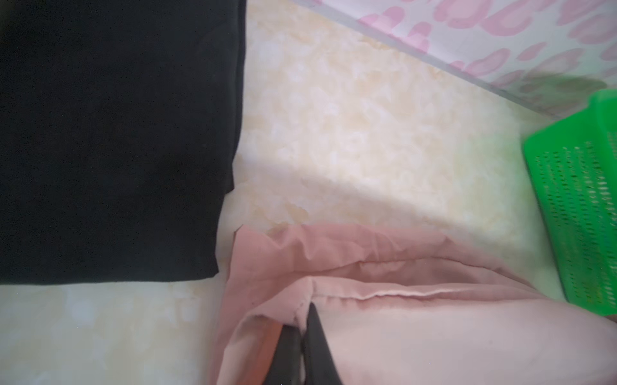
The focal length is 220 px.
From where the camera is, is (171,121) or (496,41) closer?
(171,121)

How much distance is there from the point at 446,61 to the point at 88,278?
510 millimetres

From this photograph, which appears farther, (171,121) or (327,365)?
(171,121)

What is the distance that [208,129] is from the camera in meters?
0.149

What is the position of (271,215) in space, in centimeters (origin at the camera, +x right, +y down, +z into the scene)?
(-2.8, 2.0, 19.8)

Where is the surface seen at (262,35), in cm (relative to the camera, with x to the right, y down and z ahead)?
(-4.0, -15.1, 22.2)

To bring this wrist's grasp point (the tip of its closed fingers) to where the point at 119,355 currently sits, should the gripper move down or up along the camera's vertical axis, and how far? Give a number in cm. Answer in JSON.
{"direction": "down", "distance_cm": 5.2}

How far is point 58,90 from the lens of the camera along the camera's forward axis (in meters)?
0.120

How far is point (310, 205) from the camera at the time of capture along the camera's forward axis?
215 millimetres

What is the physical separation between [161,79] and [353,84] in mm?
204

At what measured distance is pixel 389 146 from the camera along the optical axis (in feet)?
0.885

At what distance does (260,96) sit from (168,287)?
0.568 feet

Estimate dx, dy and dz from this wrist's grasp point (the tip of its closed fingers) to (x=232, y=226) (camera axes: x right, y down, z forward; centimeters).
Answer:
(-5.8, -2.4, 9.0)

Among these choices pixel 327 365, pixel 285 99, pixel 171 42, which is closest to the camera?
pixel 327 365

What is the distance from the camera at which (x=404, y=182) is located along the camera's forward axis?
0.889 feet

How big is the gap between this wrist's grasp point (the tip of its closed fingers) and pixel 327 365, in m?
0.034

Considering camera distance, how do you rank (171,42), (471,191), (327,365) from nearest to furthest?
(327,365) → (171,42) → (471,191)

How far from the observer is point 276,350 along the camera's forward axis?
0.068 m

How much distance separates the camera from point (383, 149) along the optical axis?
10.44 inches

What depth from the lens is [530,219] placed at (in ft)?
1.241

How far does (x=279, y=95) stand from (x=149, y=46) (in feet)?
0.367

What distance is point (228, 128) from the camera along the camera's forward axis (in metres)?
0.157

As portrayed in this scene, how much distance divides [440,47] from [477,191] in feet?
0.728

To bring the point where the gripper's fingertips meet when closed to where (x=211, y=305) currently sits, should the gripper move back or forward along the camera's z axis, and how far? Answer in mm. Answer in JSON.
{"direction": "forward", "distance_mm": 75}

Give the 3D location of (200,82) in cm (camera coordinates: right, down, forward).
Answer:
(-6.8, -6.9, 14.5)

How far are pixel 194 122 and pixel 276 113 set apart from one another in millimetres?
90

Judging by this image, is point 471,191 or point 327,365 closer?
point 327,365
